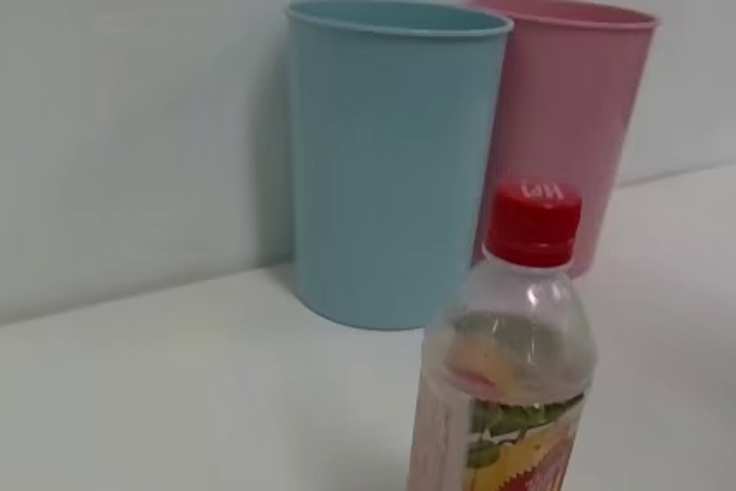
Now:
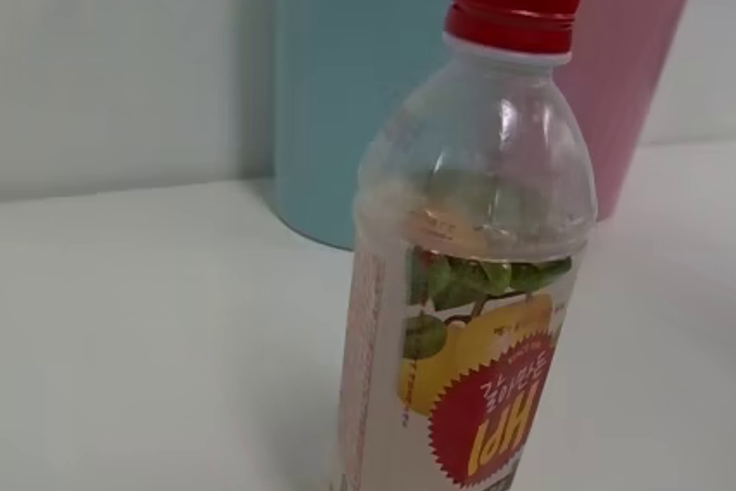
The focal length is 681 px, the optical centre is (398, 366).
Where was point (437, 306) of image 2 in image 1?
[492, 434]
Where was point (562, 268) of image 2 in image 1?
[577, 400]
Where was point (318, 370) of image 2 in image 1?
[365, 447]
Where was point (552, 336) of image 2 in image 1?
[571, 438]
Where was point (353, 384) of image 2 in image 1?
[425, 484]
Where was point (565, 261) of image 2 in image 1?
[579, 395]
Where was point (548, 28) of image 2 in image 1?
[556, 251]
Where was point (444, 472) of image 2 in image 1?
out of view
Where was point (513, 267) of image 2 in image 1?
[545, 407]
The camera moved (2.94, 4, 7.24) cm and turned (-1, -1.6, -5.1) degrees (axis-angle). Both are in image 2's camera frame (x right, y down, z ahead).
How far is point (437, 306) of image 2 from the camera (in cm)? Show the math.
In image 1: (492, 434)
Lens distortion: small
Corrected for the turn = (492, 434) rotated by (1, 1.6, 5.1) degrees = (505, 431)
Parallax in y = 431 - 306 = 125 px
Pixels from centre = 431 - 366 = 65 px
Depth = (focal length · move down - pixels from centre · move ahead) / parallax = (681 · 4 - 65 · 7.24) / 125 = (2724 - 470.6) / 125 = 2253.4 / 125 = 18.0 cm
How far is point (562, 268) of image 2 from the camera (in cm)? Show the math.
In image 1: (577, 400)
Lens distortion: small
Corrected for the turn = (577, 400) rotated by (1, 1.6, 5.1) degrees = (594, 405)
Parallax in y = 405 - 268 = 137 px
Pixels from centre = 405 - 366 = 39 px
Depth = (focal length · move down - pixels from centre · move ahead) / parallax = (681 · 4 - 39 · 7.24) / 137 = (2724 - 282.36) / 137 = 2441.64 / 137 = 17.8 cm
